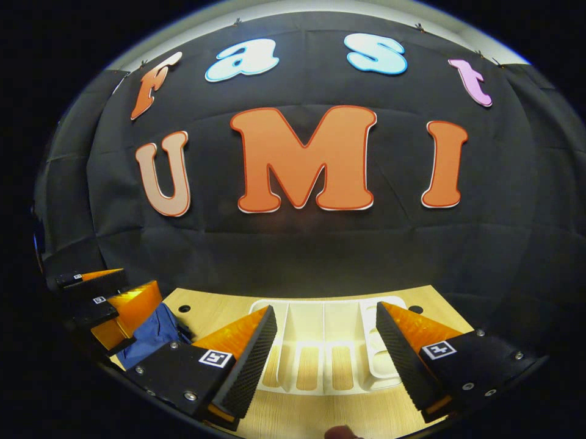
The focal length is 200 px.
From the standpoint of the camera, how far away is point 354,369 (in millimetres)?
314

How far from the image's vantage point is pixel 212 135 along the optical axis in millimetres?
487

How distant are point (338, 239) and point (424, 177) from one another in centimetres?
34.2

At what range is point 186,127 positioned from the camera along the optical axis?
18.86 inches

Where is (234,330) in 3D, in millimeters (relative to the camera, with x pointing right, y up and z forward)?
(-42, -83, 106)

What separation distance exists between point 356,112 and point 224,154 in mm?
385

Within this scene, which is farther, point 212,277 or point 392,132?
point 212,277

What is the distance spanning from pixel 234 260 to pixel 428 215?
652mm

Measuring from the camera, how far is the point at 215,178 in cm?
52.7

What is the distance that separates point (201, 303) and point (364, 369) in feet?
2.121

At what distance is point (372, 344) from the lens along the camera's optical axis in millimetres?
273

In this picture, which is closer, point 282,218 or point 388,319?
point 388,319

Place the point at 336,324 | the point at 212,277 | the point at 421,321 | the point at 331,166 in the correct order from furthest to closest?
the point at 212,277, the point at 331,166, the point at 336,324, the point at 421,321

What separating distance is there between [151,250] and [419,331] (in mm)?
903

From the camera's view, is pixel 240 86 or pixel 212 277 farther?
pixel 212 277

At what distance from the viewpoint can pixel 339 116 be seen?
1.445 ft

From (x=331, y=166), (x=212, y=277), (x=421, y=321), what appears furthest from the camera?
(x=212, y=277)

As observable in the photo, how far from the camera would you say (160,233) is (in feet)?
2.050

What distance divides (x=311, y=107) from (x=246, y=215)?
1.279ft

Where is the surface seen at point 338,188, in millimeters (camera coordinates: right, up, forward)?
(119, 95, 504)

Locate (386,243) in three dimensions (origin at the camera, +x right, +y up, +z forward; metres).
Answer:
(0.284, -0.084, 0.547)

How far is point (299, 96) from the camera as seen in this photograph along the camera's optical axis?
435 millimetres

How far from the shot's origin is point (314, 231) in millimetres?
554
